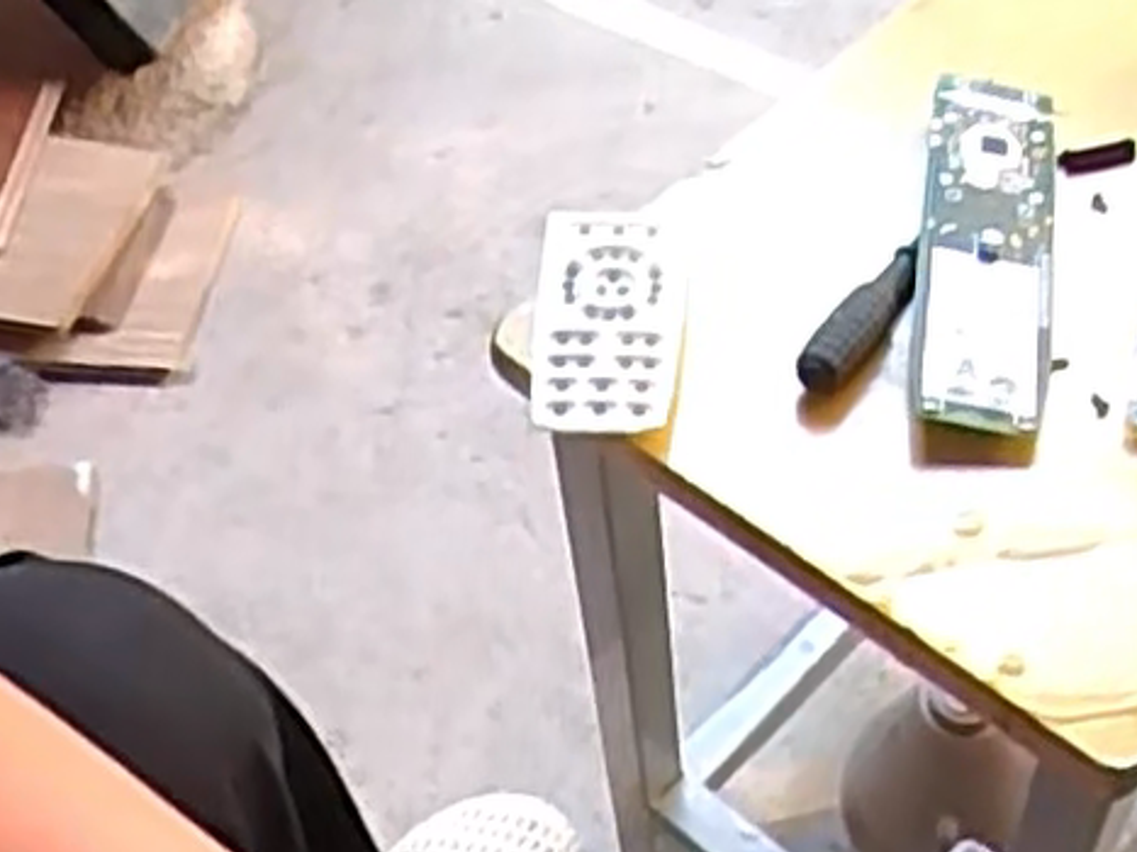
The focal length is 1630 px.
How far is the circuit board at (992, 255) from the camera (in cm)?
51.3
